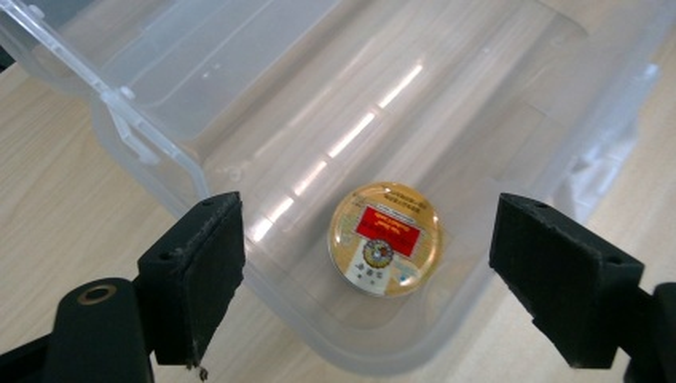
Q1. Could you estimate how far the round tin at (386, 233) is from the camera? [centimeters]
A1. About 21.1 centimeters

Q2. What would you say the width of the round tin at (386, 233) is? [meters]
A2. About 0.069 meters

